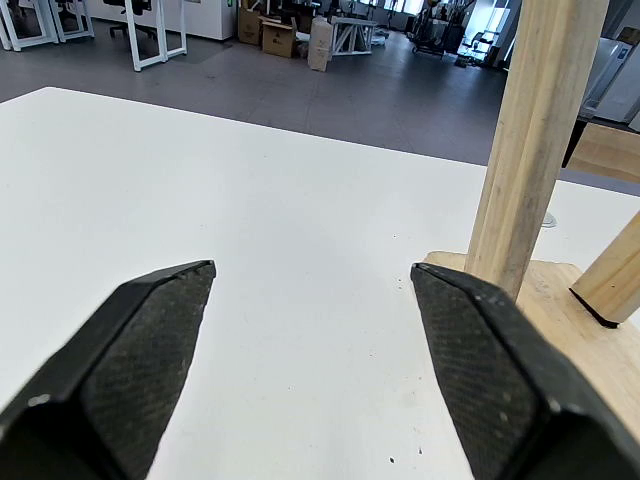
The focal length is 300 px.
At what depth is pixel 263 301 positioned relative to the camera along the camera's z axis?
0.227 m

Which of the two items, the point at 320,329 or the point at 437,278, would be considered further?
the point at 320,329

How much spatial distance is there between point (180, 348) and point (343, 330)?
15.4 cm

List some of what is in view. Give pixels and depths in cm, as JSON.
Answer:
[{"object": "light wooden slotted seat board", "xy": [571, 335], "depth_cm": 25.7}]

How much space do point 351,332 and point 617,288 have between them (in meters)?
0.231

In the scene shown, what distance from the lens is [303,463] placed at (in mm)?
156

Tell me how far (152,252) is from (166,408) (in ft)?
0.679

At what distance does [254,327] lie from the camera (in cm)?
20.8

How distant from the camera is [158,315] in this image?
6.7 cm

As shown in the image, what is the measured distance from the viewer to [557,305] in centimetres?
28.1

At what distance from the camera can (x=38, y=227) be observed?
9.78 inches

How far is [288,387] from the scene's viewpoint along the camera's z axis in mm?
183

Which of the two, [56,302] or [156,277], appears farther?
[56,302]

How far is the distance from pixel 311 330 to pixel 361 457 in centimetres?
8.0

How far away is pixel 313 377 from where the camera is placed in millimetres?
190

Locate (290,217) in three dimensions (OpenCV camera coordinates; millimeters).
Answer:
(-30, -40, 315)

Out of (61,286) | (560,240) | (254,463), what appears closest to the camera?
(254,463)

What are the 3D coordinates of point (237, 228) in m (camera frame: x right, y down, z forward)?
(-0.078, -0.026, 0.289)
